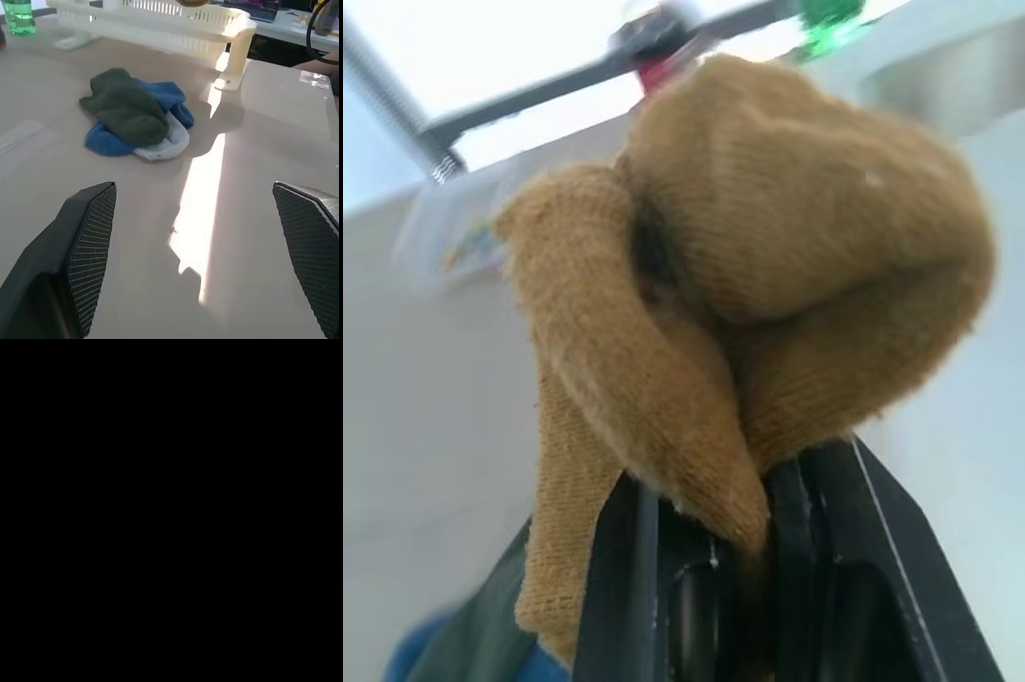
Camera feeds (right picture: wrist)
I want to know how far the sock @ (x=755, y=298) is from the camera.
The camera is 6 centimetres from the sock @ (x=755, y=298).
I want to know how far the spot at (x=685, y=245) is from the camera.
The camera is 7 centimetres from the spot at (x=685, y=245).
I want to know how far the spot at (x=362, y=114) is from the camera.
The camera is 81 centimetres from the spot at (x=362, y=114).
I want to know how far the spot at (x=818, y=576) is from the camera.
The camera is 6 centimetres from the spot at (x=818, y=576).
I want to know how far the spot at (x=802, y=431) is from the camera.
The camera is 6 centimetres from the spot at (x=802, y=431).
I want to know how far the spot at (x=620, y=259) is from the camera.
The camera is 6 centimetres from the spot at (x=620, y=259).
